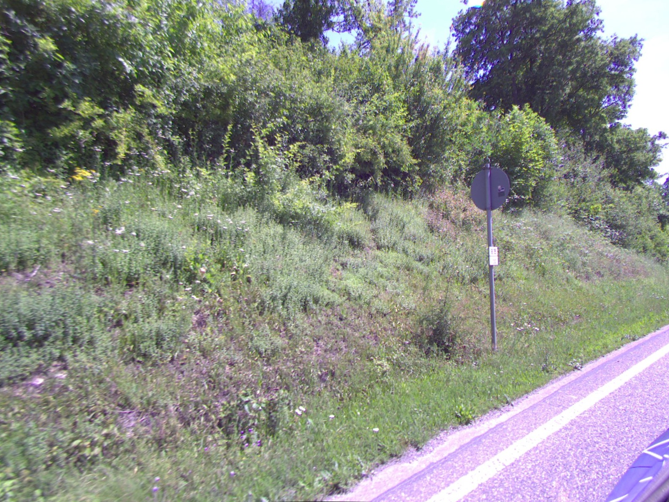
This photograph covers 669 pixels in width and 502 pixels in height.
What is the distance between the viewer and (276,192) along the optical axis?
20.9 ft

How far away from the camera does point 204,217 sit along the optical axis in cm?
542

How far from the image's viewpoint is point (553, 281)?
995 cm

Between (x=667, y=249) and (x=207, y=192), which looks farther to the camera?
(x=667, y=249)

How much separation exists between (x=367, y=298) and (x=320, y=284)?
0.70 metres

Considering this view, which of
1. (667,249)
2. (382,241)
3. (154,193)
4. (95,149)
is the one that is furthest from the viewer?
(667,249)

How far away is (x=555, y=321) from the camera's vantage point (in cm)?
787

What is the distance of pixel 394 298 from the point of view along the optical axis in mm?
6064

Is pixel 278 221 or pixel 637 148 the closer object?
pixel 278 221

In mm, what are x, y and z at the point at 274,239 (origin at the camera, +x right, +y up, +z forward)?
(-825, 150, 5716)

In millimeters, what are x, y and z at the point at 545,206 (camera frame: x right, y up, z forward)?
(7870, 1596, 15699)

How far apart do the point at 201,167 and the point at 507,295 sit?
19.5 ft

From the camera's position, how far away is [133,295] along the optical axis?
4.08 meters

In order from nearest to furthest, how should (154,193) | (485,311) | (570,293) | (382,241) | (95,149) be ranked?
(154,193)
(95,149)
(485,311)
(382,241)
(570,293)

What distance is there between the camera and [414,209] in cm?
951

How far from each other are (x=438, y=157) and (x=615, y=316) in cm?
544

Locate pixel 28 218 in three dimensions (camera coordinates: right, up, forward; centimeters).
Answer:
(-322, 33, 428)

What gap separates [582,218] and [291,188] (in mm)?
16275

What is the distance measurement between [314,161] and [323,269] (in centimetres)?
328

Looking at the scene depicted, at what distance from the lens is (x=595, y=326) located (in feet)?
25.8

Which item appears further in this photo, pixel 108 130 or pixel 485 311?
pixel 485 311

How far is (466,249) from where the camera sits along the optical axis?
875 cm

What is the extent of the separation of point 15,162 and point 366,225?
202 inches
